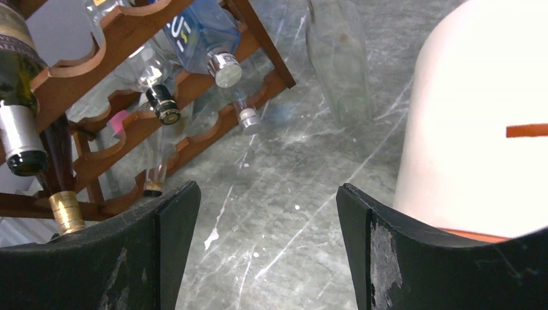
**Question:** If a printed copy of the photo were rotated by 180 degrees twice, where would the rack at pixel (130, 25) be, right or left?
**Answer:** left

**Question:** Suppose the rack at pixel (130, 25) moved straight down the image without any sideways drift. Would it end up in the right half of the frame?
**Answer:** no

